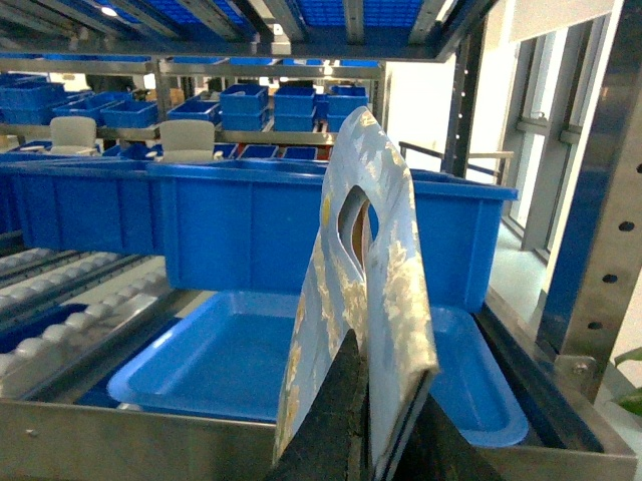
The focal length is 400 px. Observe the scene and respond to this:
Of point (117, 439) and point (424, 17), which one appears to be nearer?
point (117, 439)

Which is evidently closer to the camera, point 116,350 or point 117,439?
point 117,439

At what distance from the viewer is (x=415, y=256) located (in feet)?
0.240

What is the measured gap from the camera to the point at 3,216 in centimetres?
84.2

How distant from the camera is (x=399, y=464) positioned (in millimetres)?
68

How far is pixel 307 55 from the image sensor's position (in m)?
1.007

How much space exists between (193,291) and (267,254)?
0.474ft

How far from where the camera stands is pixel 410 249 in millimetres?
74

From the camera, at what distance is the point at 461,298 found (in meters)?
0.541

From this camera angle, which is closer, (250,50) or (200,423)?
(200,423)

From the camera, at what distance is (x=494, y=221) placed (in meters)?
0.510

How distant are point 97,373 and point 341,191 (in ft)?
1.300

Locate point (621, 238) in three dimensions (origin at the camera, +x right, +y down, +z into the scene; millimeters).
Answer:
(254, -10, 350)

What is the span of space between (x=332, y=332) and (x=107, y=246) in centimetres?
83.2

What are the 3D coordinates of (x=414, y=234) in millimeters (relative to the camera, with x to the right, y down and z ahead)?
(16, -3, 75)

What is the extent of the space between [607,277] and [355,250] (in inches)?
13.71

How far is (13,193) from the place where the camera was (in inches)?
33.24

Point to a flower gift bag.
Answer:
(367, 291)
